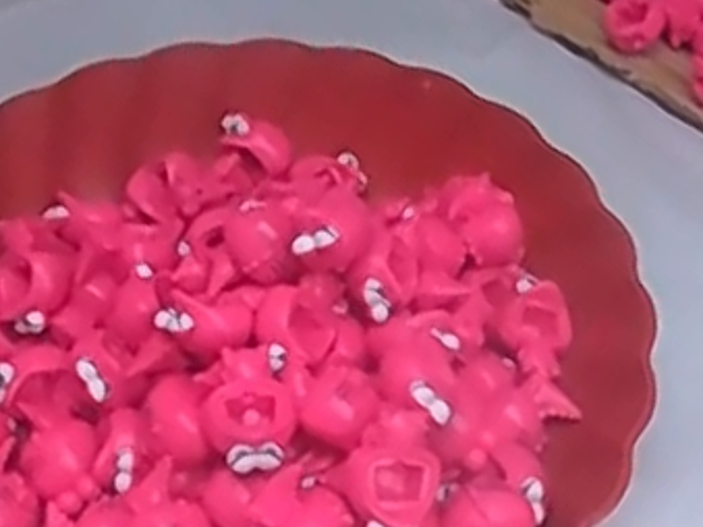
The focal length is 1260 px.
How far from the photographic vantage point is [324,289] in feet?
1.26

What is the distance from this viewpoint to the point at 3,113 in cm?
44.3

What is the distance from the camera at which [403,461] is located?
13.36 inches

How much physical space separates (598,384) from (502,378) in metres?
0.03

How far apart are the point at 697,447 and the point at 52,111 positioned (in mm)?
248

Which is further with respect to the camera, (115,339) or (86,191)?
(86,191)

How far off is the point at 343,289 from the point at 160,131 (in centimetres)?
10.8

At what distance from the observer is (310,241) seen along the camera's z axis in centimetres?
36.0

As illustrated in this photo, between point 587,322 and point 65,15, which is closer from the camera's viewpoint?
point 587,322

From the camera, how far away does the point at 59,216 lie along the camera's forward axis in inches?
17.37

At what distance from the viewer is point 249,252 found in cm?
38.5

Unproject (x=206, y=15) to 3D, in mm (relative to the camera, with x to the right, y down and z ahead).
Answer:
(-61, -104, 541)

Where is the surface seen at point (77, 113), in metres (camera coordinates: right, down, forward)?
(-0.096, -0.052, 0.452)

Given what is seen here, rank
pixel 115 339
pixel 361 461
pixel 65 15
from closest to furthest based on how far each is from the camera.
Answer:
pixel 361 461 < pixel 115 339 < pixel 65 15

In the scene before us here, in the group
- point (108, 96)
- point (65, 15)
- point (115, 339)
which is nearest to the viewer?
point (115, 339)

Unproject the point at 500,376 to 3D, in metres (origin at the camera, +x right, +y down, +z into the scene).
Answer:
(0.048, 0.036, 0.401)

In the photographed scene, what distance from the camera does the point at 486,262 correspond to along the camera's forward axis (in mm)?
424

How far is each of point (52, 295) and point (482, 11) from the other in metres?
0.23

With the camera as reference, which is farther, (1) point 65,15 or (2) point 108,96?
(1) point 65,15

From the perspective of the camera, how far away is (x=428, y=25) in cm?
53.8

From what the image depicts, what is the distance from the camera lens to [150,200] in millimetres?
438

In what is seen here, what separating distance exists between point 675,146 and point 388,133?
0.12 metres

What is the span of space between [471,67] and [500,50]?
2.3 centimetres
